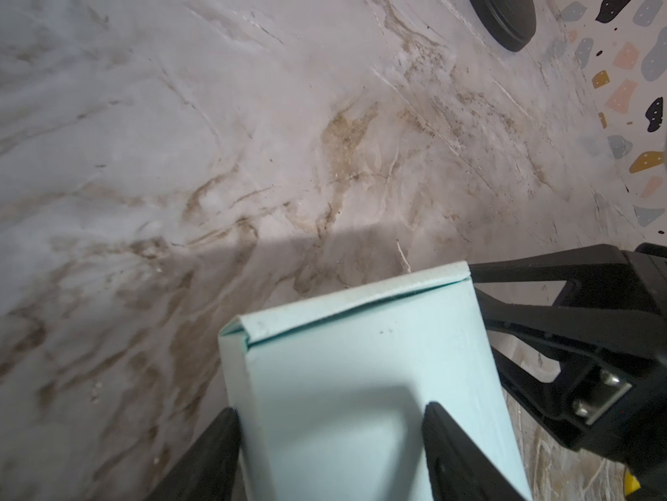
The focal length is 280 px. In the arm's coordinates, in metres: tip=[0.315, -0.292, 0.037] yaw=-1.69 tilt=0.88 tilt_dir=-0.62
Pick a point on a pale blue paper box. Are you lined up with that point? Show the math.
Pale blue paper box: pixel (337, 366)
Spot straight below the gripper: (327, 426)
Error right in the image ≈ -0.004 m
Error up in the image ≈ 0.019 m
Image right, in the arm's axes = (cos(yaw), sin(yaw)) = (cos(-1.69), sin(-1.69)) = (-0.119, -0.993)
Image up, in the arm's axes = (-sin(yaw), cos(yaw)) = (0.993, -0.119)
Move = error right × image right + error up × image up = -0.004 × (-0.119, -0.993) + 0.019 × (0.993, -0.119) = (0.019, 0.002) m
Target = tip + move = (0.315, -0.292) + (0.019, 0.002) = (0.334, -0.290) m
Distance to move = √(0.019² + 0.002²) = 0.019 m
Lined up (within 0.02 m)? 0.019 < 0.02, so yes
